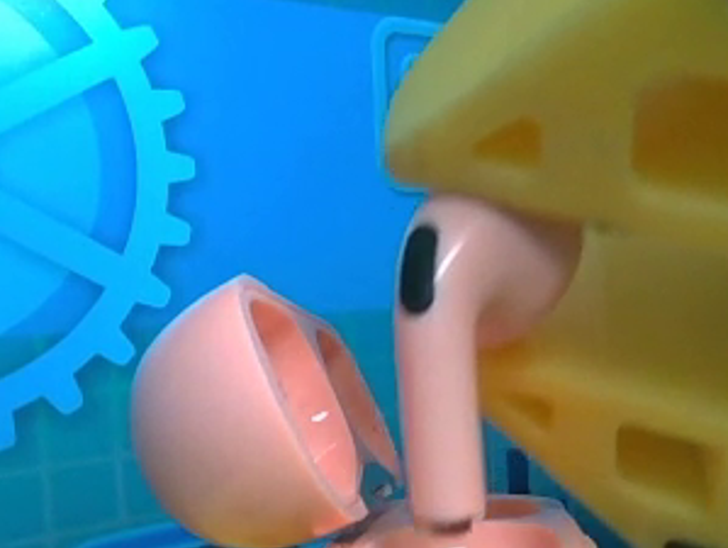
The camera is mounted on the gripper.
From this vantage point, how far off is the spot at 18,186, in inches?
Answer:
It's 19.3 in away.
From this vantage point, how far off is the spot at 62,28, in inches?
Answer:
It's 19.9 in away.
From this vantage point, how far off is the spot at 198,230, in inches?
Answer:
It's 21.4 in away.
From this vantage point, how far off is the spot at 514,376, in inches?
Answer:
It's 3.5 in away.
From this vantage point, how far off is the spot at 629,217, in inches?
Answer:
It's 2.7 in away.
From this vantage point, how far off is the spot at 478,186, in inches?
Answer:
It's 3.0 in away.
